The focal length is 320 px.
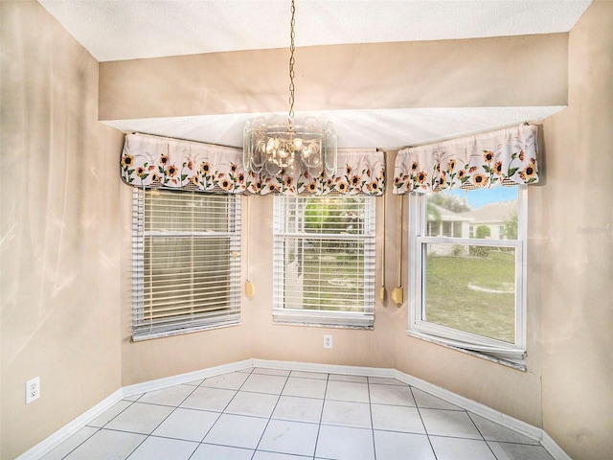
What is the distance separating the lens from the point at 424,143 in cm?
246

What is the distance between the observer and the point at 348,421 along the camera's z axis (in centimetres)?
210

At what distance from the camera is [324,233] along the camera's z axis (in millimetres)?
2828

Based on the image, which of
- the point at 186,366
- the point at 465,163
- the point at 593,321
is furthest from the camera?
the point at 186,366

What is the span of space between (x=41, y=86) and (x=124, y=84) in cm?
48

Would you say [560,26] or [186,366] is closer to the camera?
[560,26]

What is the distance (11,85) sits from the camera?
1.61 m

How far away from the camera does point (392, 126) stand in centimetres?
218

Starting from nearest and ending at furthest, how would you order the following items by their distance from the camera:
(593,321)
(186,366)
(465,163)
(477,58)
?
1. (593,321)
2. (477,58)
3. (465,163)
4. (186,366)

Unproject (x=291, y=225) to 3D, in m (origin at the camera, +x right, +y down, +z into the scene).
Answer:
(-0.13, -0.04, 2.88)

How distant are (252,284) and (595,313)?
229 centimetres

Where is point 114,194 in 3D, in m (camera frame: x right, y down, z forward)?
(-1.39, -0.26, 2.32)

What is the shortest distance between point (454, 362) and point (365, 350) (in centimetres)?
71

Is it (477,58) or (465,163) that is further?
(465,163)

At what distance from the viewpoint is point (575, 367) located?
169 centimetres

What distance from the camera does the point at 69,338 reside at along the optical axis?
1.98 m

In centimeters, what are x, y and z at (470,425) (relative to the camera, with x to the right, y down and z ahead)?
(106, 126, 206)

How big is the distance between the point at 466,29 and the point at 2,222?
8.72ft

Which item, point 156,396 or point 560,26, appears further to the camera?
point 156,396

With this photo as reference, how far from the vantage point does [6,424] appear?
1.59 metres

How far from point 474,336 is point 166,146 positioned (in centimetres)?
267

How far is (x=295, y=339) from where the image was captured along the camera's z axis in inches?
113

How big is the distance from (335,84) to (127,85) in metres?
1.39
